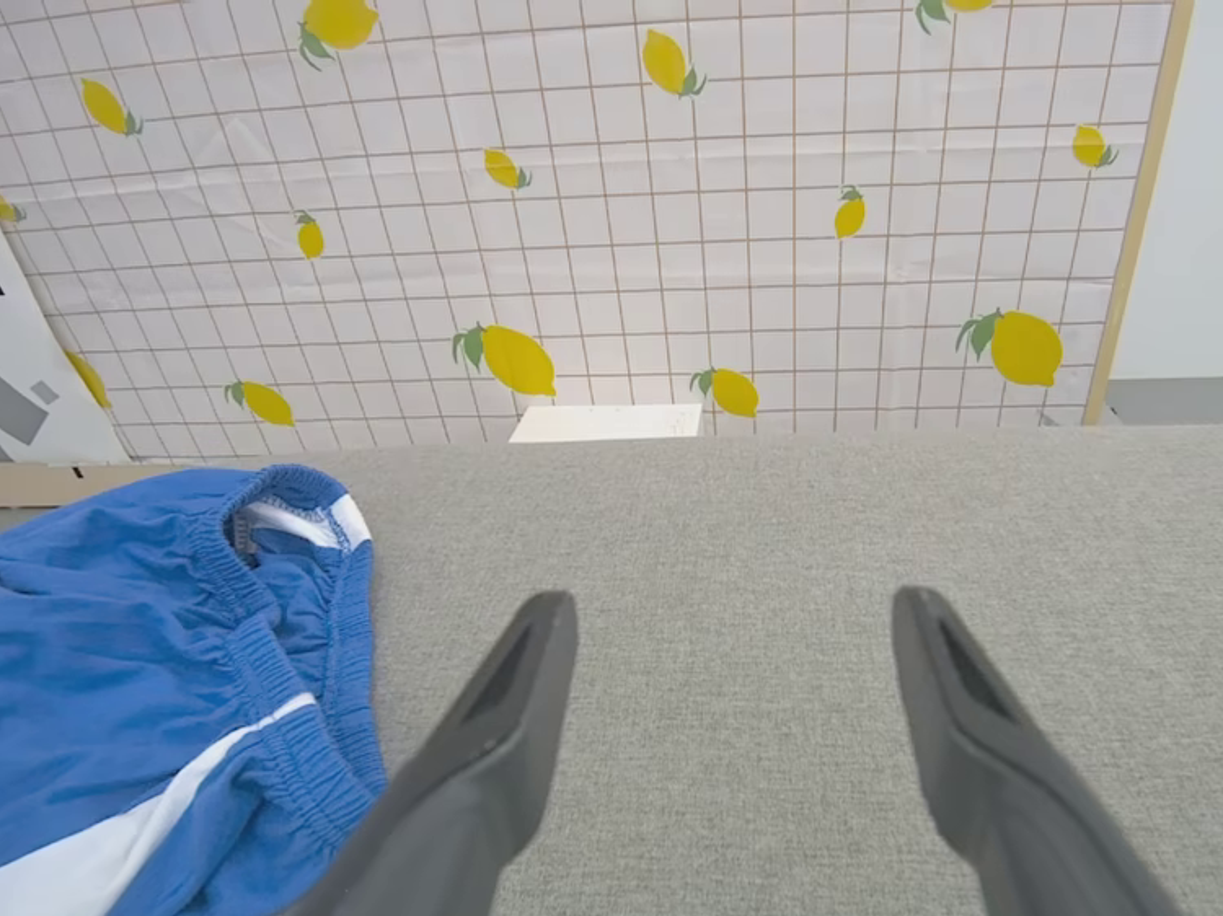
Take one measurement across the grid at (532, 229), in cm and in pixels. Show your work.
Real span ≈ 125.6 cm
Edge pixels: (8, 229), (1124, 229)
Span in pixels = 1124 - 8 = 1116 px
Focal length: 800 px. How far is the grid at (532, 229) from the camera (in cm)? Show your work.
Depth = focal length × real span / span in pixels = 800 × 125.6 / 1116 = 90.0 cm
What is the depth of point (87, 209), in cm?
87.9
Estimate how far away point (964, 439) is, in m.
0.437
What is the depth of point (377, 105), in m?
0.800
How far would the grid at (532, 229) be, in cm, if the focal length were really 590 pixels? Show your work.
Depth = focal length × real span / span in pixels = 590 × 125.6 / 1116 = 66.4 cm
